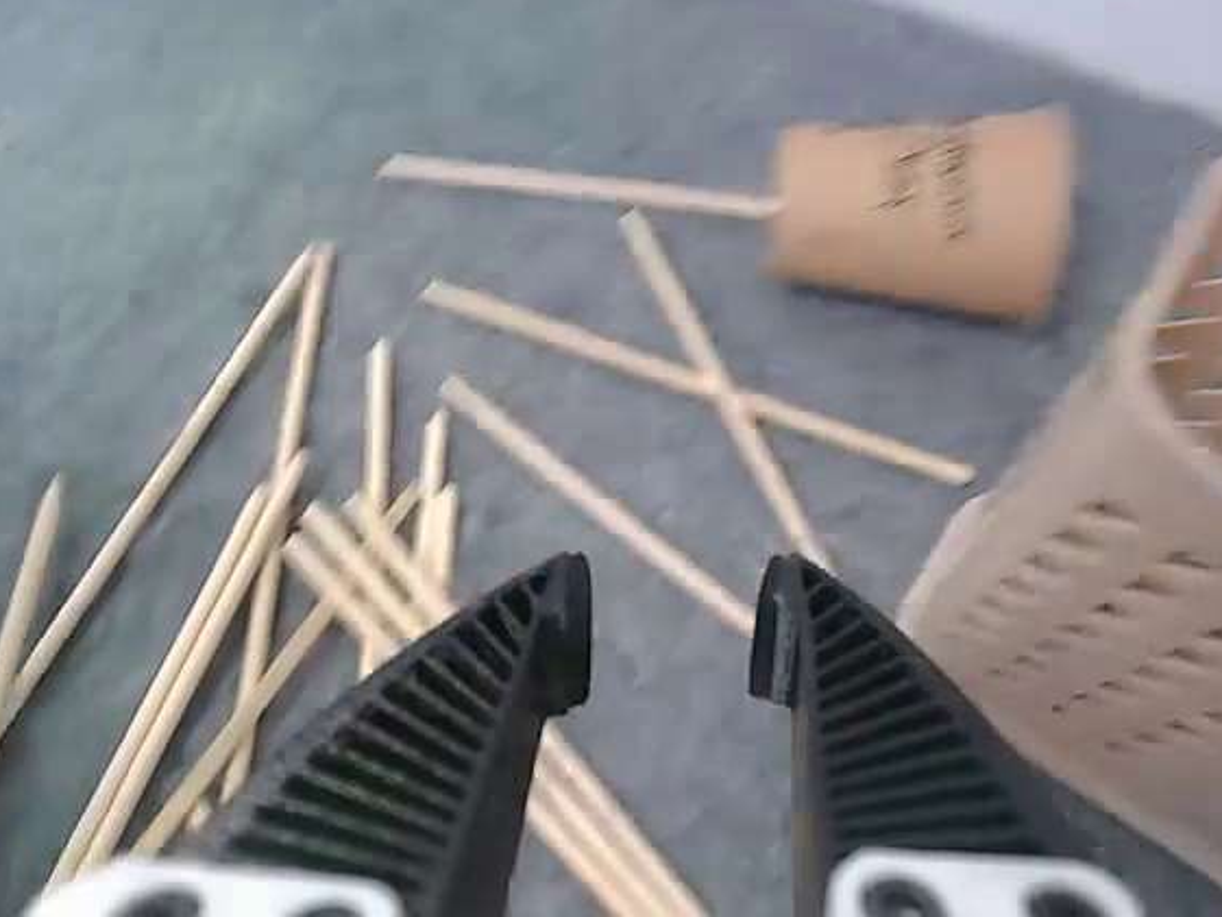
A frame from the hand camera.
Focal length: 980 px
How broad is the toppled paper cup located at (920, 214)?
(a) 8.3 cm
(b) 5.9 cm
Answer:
b
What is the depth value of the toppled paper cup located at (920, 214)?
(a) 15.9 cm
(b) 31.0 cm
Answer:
b
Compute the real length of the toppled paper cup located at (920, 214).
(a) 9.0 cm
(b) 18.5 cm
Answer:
a
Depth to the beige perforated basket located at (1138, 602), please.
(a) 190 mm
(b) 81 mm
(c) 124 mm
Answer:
a
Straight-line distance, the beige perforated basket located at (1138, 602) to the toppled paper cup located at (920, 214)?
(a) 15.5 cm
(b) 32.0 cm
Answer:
a
